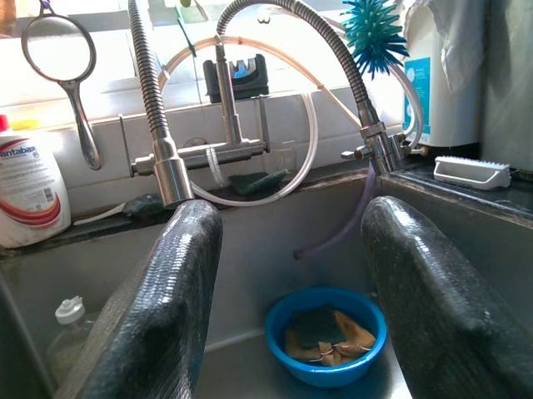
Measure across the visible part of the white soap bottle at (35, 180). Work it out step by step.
True size ~ 13.4 cm
Endpoints: (35, 132), (35, 242)
Size in pixels = 242 - 132 = 110 px
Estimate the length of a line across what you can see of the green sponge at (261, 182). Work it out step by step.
True size ~ 7.1 cm
Endpoints: (233, 186), (281, 180)
Size in pixels = sqrt((281 - 233)**2 + (186 - 180)**2) = 48 px
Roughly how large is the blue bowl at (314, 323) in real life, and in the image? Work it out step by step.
True size ~ 15.4 cm
Endpoints: (283, 298), (368, 368)
Size in pixels = sqrt((368 - 283)**2 + (368 - 298)**2) = 110 px
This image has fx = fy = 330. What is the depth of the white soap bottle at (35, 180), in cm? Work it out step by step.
Distance from the camera = focal length * true size / size in pixels = 330 * 13.4 / 110 = 40.2 cm
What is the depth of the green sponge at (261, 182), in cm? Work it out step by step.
Distance from the camera = focal length * true size / size in pixels = 330 * 7.1 / 48 = 48.8 cm
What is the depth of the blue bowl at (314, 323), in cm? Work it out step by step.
Distance from the camera = focal length * true size / size in pixels = 330 * 15.4 / 110 = 46.2 cm
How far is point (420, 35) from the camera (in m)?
0.43
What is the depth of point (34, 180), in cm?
39.1
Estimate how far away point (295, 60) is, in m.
0.42
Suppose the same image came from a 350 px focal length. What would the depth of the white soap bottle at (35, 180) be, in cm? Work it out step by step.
Distance from the camera = focal length * true size / size in pixels = 350 * 13.4 / 110 = 42.6 cm
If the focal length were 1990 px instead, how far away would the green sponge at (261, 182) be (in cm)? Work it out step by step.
Distance from the camera = focal length * true size / size in pixels = 1990 * 7.1 / 48 = 294.4 cm
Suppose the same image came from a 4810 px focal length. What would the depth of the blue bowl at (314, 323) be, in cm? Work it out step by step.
Distance from the camera = focal length * true size / size in pixels = 4810 * 15.4 / 110 = 673.4 cm
